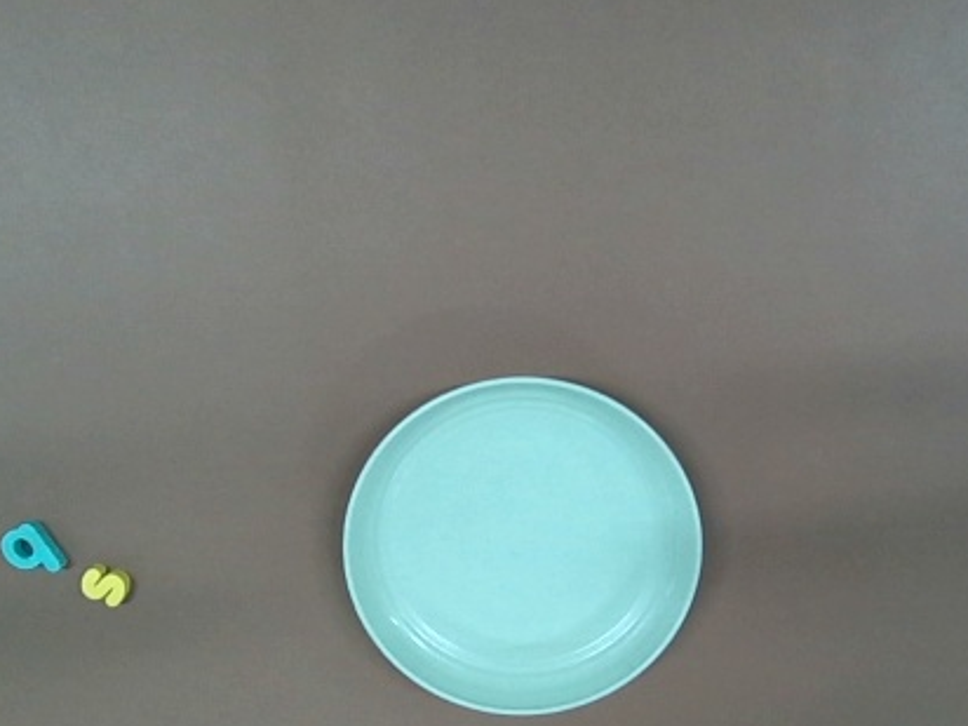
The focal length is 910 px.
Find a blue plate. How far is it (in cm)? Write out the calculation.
Pixel: (522, 536)
Edge pixels: (344, 546), (701, 546)
Size in the image = 701 - 344 = 357 px
Actual size ≈ 20.0 cm
Distance from the camera = focal length * actual size / size in the image = 910 * 20.0 / 357 = 51.0 cm
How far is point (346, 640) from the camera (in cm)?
54.1
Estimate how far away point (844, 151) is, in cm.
47.7
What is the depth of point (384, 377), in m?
0.500
